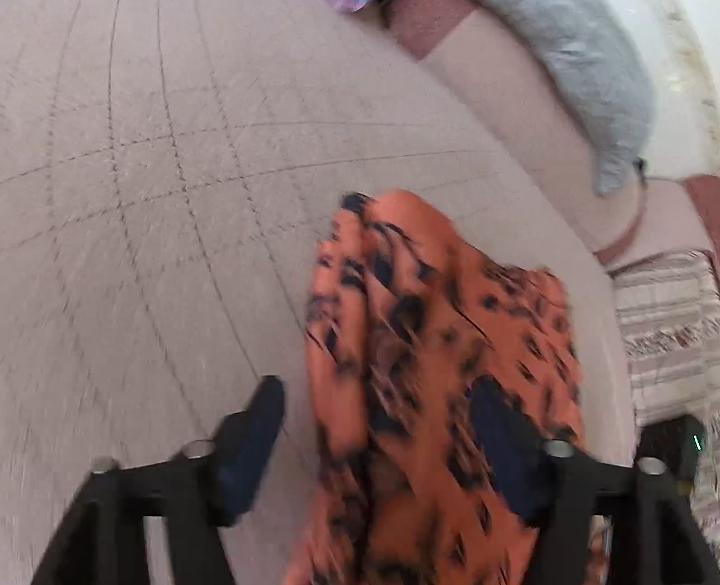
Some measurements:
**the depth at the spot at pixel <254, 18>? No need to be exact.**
24cm.

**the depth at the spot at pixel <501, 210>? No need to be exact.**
41cm.

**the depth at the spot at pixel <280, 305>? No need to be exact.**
17cm.

